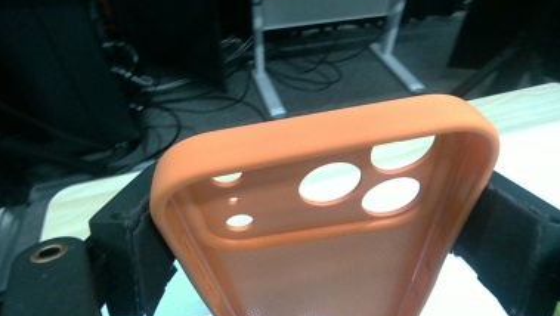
I'd like to know which is nearer the camera: the orange case at (328, 220) or the point at (410, 278). orange case at (328, 220)
Please tell me whether the point at (260, 204) or the point at (538, 127) is farther from the camera. point at (538, 127)
what is distance between the point at (410, 278) and the orange case at (328, 220)
Answer in millimeters. Digits only. 45
depth of the point at (418, 248)
Answer in millimeters. Digits only. 95
Estimate how far from the lens the point at (442, 37) is. Answer in millimeters. Digits only. 2019
Determine whether the point at (206, 253) is located at a distance greater than 200 millimetres from the camera. nope
From the point at (442, 37), how far is the point at (260, 204)? Answer in millimeters. Digits only. 2344
Would you say the point at (16, 123) lies more than 490 millimetres from where the camera is? yep
